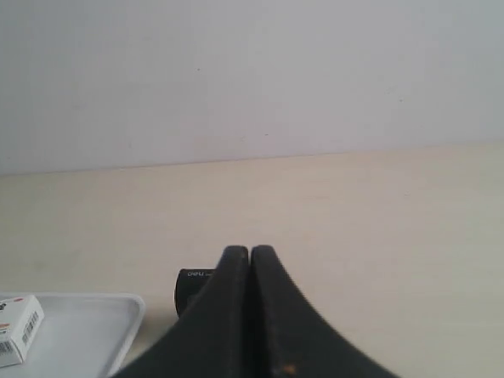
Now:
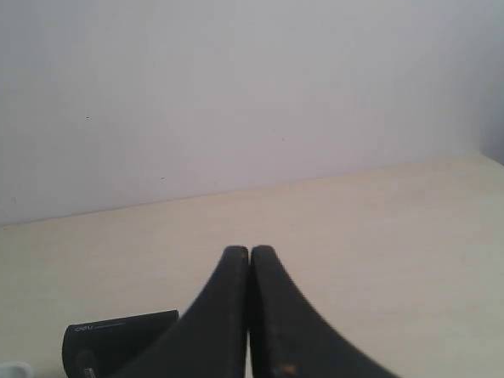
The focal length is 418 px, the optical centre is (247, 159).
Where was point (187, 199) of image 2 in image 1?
[291, 158]
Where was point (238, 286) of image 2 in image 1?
on the gripper
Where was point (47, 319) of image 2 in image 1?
[159, 259]
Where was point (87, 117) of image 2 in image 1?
[201, 69]
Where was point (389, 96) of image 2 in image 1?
out of view
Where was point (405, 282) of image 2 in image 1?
out of view
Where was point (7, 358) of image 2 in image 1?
[124, 290]
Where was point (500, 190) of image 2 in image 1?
out of view
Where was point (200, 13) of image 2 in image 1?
out of view
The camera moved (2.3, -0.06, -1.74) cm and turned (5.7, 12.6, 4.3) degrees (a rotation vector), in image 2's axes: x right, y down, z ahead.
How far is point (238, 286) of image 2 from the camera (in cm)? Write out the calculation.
In image 1: it moves with the camera, so can't triangulate
Estimated depth ≈ 9.2 cm
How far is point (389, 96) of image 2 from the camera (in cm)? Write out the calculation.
In image 1: out of view, so can't triangulate
Estimated depth ≈ 65.1 cm
